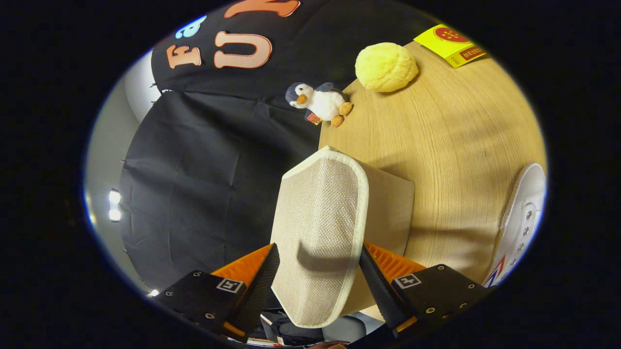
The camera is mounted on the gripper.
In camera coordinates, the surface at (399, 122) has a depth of 28.0 centimeters.
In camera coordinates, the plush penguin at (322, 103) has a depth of 43.8 centimeters.
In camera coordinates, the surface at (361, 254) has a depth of 12.2 centimeters.
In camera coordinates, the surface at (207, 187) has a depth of 72.8 centimeters.
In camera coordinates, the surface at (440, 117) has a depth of 18.9 centimeters.
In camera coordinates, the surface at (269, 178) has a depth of 86.0 centimeters.
